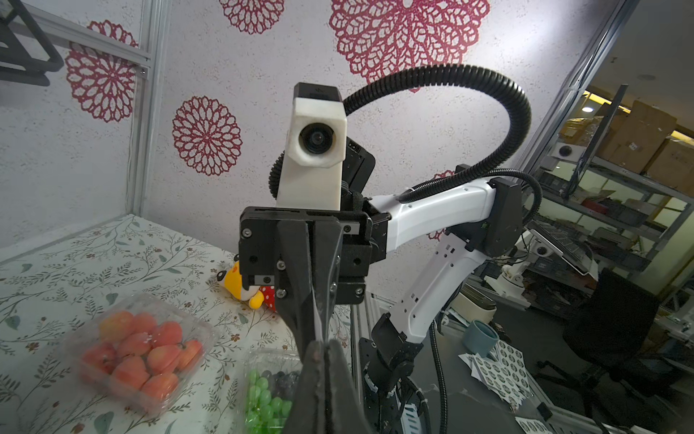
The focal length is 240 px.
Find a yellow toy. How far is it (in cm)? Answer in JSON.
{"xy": [227, 277], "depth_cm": 56.3}
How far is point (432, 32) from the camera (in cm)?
58.3
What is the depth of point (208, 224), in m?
0.77
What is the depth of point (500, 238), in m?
0.36
